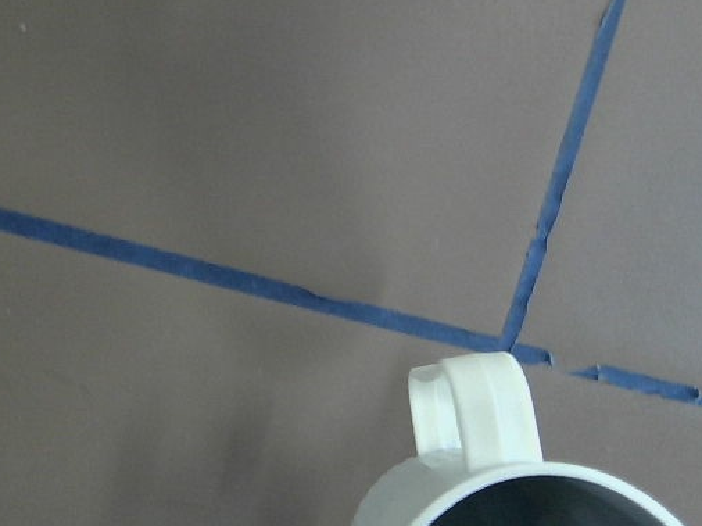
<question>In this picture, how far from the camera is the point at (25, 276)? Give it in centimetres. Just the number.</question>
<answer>27.8</answer>
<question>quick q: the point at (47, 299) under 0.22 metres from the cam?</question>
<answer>No.</answer>
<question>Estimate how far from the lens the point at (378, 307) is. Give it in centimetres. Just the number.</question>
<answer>31.7</answer>
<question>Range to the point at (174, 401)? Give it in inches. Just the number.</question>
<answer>11.9</answer>
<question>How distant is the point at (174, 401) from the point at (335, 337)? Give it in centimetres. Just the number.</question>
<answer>8.3</answer>
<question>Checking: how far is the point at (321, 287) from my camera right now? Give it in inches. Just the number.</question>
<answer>12.2</answer>
